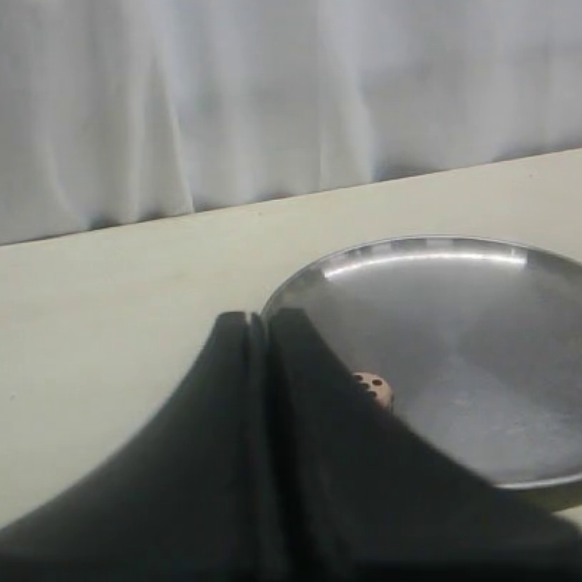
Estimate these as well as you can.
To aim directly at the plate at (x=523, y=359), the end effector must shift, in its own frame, down.
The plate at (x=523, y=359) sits 360 mm from the gripper's fingertips.
